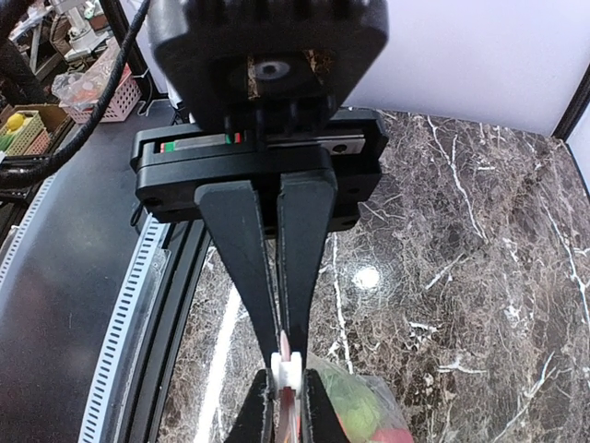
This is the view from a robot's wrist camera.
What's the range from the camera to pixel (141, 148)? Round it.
~0.11 meters
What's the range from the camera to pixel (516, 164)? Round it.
~0.49 meters
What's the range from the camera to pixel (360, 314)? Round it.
~0.39 meters
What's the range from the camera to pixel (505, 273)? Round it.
~0.39 meters
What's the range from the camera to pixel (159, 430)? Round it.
~0.33 meters
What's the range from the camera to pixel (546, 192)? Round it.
~0.45 meters
